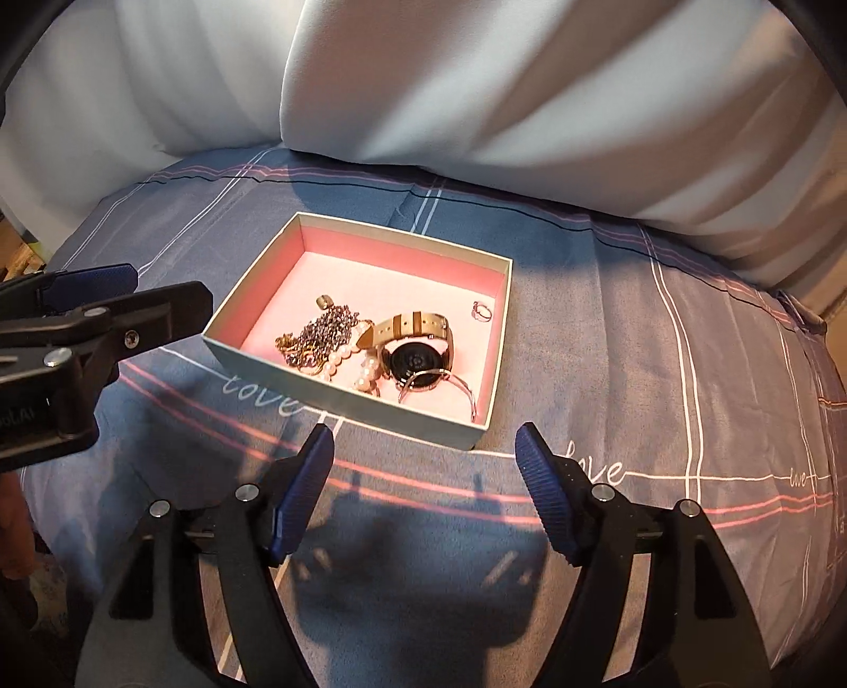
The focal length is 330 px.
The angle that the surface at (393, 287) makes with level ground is 2 deg.
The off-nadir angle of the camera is 33 deg.
